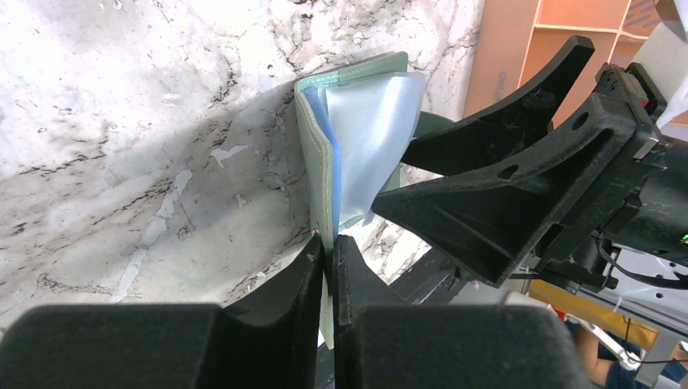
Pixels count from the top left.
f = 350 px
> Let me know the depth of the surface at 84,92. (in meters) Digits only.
0.113
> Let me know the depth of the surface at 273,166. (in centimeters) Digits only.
18.1
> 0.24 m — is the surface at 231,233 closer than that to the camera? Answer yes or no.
yes
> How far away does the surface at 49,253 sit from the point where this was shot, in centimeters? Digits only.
12.1
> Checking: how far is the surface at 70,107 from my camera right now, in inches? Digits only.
4.4
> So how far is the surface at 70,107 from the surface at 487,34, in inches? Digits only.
11.5
